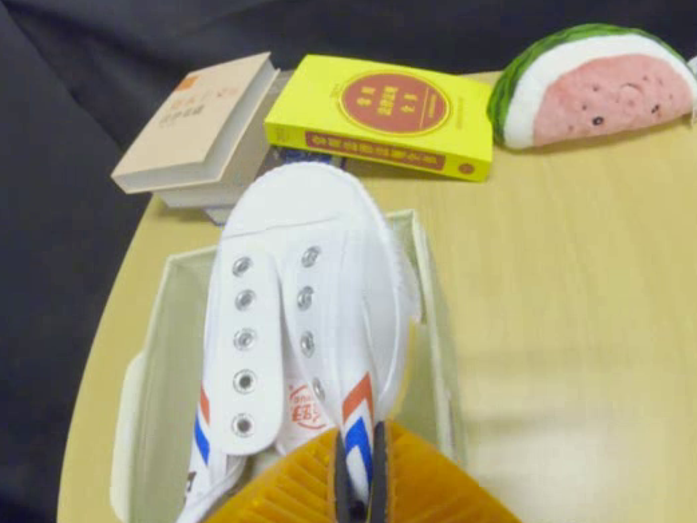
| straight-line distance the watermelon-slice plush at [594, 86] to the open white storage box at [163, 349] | 0.52 m |
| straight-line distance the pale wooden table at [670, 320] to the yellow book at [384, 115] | 0.41 m |
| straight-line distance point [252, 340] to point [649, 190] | 0.47 m |
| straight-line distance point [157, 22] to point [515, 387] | 0.85 m |
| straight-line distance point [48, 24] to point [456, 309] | 0.94 m |
